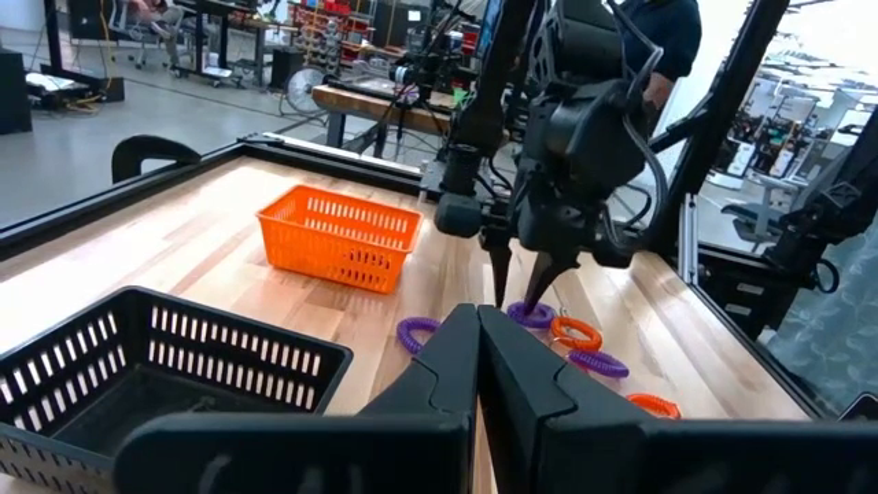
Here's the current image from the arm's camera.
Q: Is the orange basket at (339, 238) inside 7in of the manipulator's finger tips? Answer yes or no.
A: no
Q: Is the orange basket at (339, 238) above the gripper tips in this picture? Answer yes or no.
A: Yes.
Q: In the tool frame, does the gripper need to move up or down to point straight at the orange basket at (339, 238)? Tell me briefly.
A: Go down.
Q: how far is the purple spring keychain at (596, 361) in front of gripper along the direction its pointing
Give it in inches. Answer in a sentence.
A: The fingertips would come level with the purple spring keychain at (596, 361) after a forward move of 9.7in.
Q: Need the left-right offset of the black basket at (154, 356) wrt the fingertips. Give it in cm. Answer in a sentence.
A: Relative to the jaws, the side-to-side position of the black basket at (154, 356) is 20.2cm to the left.
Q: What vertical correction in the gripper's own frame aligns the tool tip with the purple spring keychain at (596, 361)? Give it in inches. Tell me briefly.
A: Go 6.8in down.
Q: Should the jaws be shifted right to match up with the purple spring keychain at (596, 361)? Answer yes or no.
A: yes
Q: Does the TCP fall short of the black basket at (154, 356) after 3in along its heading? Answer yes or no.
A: yes
